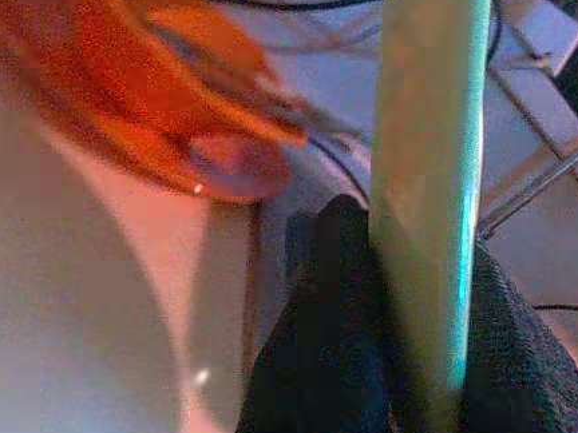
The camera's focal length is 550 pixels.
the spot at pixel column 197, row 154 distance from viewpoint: 35.7 cm
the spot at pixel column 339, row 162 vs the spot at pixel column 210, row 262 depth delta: 28.5 cm
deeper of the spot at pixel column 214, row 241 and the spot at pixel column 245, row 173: the spot at pixel column 245, row 173
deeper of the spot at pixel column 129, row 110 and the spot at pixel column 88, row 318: the spot at pixel column 129, row 110
